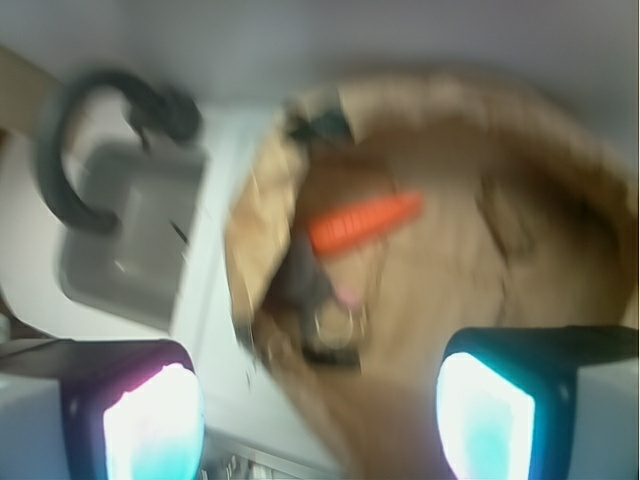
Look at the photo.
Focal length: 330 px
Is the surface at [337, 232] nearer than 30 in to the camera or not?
yes
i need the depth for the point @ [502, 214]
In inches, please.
about 10.8 in
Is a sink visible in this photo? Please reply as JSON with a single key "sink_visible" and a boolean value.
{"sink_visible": true}
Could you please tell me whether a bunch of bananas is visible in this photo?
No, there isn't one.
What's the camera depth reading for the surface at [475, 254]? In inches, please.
about 10.9 in
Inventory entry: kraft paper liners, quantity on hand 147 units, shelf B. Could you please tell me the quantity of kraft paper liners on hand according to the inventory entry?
The inventory entry lists 147 units of kraft paper liners on hand.
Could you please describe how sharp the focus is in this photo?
Quite blurry overall.
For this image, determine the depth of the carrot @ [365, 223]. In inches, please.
about 11.4 in
